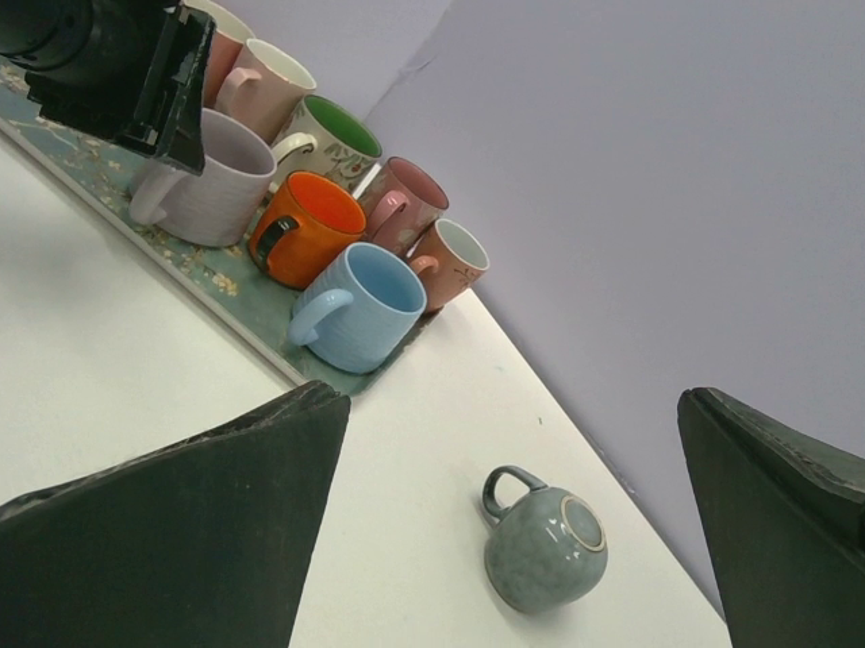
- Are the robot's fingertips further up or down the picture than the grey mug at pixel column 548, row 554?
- Up
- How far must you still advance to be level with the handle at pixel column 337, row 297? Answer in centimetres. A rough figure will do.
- 24cm
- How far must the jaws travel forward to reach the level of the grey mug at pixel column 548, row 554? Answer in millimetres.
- 75mm
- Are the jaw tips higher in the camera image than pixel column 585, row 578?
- Yes
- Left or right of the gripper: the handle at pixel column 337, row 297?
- Left
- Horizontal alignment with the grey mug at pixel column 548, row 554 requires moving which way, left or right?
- Right
